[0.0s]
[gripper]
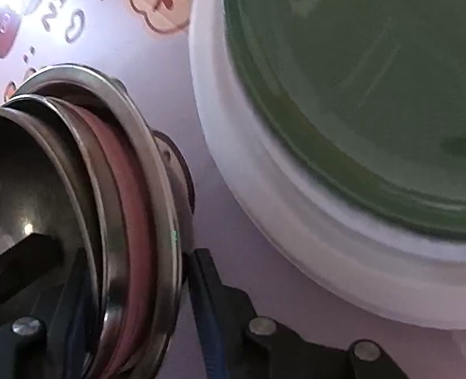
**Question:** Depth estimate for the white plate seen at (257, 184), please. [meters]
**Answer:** 0.143 metres.

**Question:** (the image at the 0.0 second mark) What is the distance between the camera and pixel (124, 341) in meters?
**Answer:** 0.101 metres.

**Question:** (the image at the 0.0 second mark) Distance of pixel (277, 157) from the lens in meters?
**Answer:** 0.128 metres.

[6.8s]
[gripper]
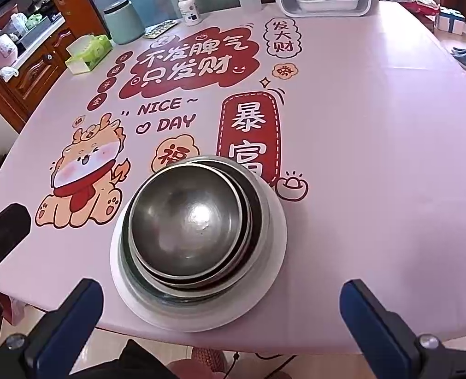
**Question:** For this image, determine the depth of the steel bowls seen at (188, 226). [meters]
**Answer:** 0.262 metres.

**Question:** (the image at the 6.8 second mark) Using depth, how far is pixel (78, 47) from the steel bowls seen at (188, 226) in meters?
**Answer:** 0.788 metres.

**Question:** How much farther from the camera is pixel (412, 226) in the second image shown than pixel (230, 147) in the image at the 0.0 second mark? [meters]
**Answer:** 0.143 metres.

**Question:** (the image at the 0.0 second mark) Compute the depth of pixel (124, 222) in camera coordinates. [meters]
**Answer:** 0.100 metres.

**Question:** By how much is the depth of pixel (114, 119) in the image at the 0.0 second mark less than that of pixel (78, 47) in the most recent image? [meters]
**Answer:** 0.587 metres.

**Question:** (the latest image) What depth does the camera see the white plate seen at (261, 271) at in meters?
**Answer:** 0.292 metres.

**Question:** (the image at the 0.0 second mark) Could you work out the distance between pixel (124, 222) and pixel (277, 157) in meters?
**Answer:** 0.059 metres.

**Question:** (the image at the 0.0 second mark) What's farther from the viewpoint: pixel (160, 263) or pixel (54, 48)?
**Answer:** Pixel (54, 48).

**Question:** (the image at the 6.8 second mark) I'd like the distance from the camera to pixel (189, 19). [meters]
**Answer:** 0.714 metres.

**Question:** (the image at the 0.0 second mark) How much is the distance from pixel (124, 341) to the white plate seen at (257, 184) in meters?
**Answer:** 0.078 metres.

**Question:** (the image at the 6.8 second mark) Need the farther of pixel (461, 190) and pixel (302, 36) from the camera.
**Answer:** Pixel (302, 36).

